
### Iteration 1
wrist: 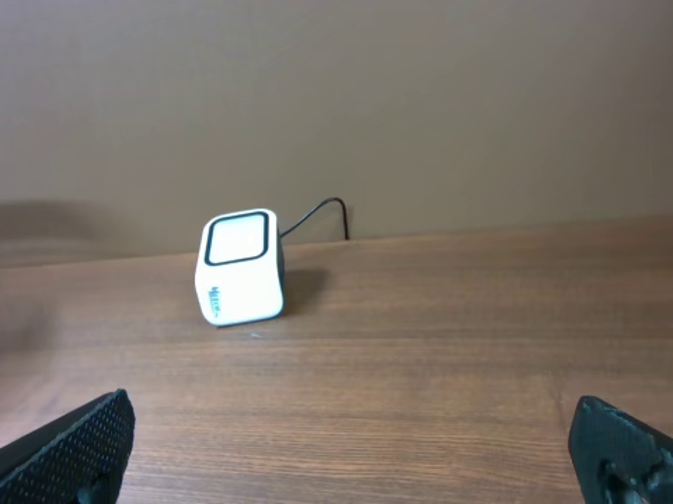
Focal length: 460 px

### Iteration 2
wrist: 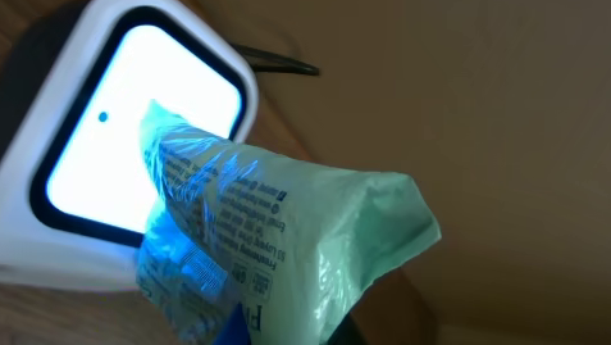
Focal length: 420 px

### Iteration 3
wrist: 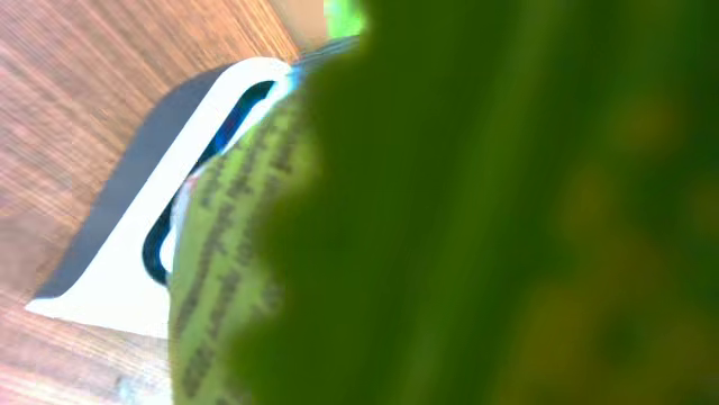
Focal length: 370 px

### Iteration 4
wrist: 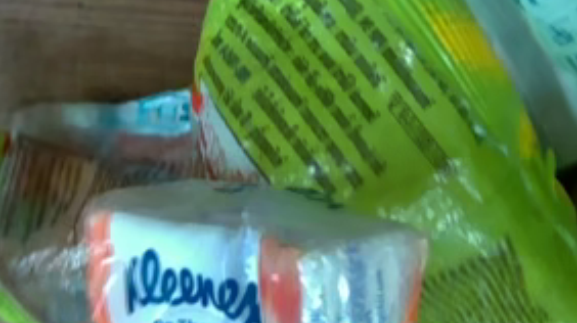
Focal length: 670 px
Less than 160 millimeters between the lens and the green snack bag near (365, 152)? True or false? true
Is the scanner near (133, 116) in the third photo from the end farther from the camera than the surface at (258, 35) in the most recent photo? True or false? true
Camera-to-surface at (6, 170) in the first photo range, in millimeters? 705 millimeters
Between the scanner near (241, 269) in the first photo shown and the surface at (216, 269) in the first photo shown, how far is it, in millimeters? 28 millimeters
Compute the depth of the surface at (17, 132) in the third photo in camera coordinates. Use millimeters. 144 millimeters
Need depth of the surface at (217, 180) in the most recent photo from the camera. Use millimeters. 126 millimeters
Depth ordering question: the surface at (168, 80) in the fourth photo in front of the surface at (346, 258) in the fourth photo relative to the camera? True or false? false
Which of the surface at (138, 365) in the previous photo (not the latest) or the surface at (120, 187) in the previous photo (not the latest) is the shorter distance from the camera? the surface at (120, 187) in the previous photo (not the latest)
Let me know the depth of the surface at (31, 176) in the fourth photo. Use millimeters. 145 millimeters
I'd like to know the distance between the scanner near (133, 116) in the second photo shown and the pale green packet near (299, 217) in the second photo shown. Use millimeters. 102 millimeters
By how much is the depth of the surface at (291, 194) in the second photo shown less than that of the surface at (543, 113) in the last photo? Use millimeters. 75 millimeters
